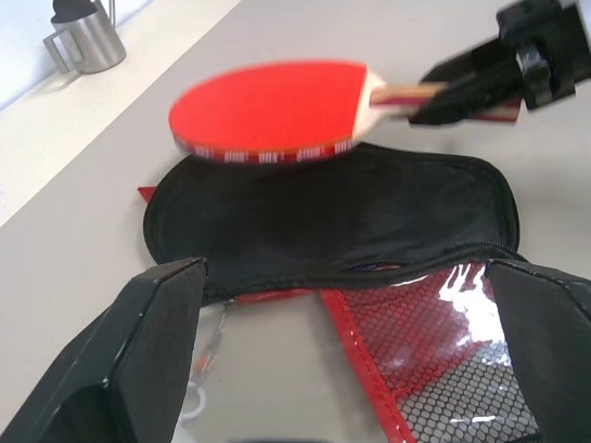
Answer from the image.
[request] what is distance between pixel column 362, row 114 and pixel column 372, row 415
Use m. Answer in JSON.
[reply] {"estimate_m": 0.194}
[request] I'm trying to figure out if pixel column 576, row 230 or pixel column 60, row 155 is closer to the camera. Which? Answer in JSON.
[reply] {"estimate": "pixel column 576, row 230"}
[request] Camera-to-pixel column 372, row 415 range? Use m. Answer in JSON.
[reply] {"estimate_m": 0.209}
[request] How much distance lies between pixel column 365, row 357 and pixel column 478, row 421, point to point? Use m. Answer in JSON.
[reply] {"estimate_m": 0.063}
